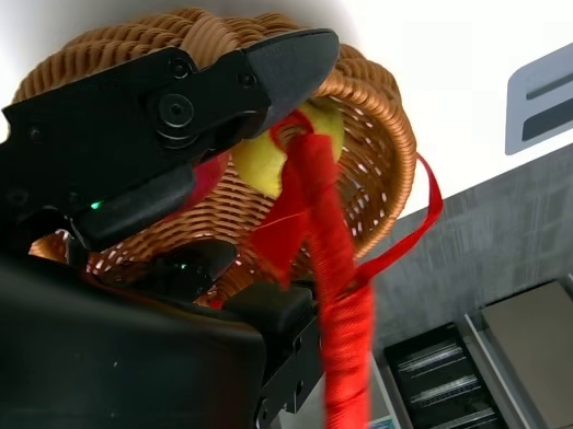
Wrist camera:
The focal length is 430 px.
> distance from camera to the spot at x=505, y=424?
Depth: 2.30m.
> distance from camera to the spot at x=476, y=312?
Depth: 2.48m.
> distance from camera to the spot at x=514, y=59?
Depth: 0.28m.
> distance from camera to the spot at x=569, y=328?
Depth: 2.24m.
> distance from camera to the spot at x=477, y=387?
Depth: 2.41m.
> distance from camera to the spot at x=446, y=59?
Depth: 0.26m.
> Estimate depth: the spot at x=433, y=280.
It's about 2.02m away.
